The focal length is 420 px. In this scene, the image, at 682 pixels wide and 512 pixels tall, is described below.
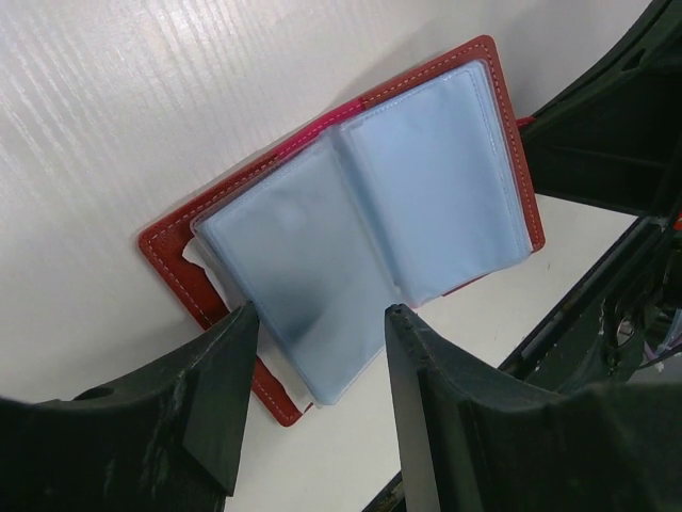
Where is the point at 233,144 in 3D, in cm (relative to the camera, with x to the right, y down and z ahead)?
(-3.9, -4.2, 14.8)

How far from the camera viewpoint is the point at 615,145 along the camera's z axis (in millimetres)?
176

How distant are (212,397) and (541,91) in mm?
246

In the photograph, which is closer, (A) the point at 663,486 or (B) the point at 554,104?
(A) the point at 663,486

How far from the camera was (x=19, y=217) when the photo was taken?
0.388 ft

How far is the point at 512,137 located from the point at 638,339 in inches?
12.88

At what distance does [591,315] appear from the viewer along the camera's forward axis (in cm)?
34.1

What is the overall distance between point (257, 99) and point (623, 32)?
0.895 feet

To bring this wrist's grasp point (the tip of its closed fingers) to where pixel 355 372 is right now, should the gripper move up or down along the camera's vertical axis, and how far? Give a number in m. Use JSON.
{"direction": "down", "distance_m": 0.029}

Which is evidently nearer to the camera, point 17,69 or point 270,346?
point 17,69

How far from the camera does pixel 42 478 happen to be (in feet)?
0.15

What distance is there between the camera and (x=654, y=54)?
14.9 centimetres

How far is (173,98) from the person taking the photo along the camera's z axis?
13.4cm

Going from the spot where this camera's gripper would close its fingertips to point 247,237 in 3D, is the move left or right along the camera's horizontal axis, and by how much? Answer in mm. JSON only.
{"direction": "left", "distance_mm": 26}

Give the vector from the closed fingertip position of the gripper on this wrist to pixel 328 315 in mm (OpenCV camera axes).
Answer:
(0, 3, 17)

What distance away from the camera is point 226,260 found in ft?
0.45

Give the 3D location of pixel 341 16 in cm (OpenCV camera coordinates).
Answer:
(-0.1, -9.5, 16.2)

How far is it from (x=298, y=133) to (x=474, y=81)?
0.233 feet

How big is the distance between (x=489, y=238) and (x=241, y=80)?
0.12m

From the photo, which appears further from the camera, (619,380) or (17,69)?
(619,380)

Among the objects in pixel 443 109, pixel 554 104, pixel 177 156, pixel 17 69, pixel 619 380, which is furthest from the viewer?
pixel 619 380

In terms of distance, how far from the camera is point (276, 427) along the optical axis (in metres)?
0.18

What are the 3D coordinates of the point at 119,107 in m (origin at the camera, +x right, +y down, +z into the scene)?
(-0.069, -0.047, 0.126)

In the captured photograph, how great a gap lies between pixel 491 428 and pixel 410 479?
6.3 centimetres

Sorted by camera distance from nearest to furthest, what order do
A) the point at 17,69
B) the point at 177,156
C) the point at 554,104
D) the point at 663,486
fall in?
the point at 663,486, the point at 17,69, the point at 177,156, the point at 554,104

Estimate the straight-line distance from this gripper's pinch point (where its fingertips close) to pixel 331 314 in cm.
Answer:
1.9

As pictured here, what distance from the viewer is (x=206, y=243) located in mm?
137
